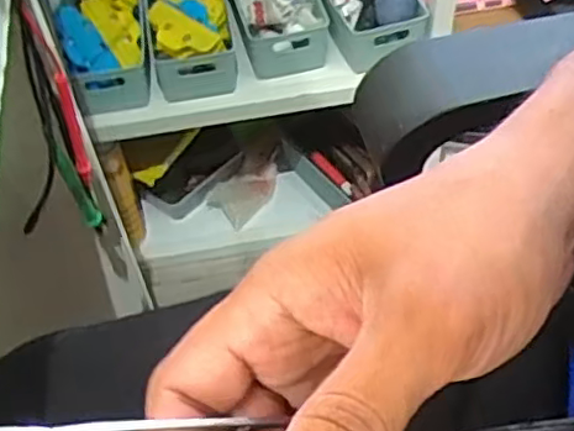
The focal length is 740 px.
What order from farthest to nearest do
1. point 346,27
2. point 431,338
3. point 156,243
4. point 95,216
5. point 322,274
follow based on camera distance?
point 156,243
point 346,27
point 95,216
point 322,274
point 431,338

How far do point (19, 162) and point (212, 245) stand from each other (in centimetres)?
49.7

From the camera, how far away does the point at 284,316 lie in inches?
8.02

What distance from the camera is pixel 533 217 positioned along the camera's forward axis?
0.202 metres

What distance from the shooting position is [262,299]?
0.206 metres

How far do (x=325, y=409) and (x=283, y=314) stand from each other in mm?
34

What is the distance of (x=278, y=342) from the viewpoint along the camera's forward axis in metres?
0.206

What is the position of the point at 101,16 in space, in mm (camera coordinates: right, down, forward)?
(-223, -240, 885)

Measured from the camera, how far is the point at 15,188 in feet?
2.305

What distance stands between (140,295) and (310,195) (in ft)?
1.365

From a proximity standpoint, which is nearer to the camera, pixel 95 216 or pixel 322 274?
pixel 322 274

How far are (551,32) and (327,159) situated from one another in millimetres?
721

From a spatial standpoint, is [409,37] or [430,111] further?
[409,37]

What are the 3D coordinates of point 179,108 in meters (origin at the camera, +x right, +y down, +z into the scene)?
(-0.134, -0.134, 0.918)

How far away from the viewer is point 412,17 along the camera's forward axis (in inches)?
36.05

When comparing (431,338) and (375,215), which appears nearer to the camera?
(431,338)

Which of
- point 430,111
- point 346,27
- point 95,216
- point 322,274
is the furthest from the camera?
point 346,27

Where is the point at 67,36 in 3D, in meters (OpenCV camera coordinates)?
(-0.258, -0.210, 0.862)

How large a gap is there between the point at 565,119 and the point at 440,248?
7.1 cm

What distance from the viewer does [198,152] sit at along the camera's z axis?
1120 mm

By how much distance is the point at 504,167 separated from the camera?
0.211 m

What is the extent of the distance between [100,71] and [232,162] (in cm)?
33.3

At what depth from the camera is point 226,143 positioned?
3.722 ft
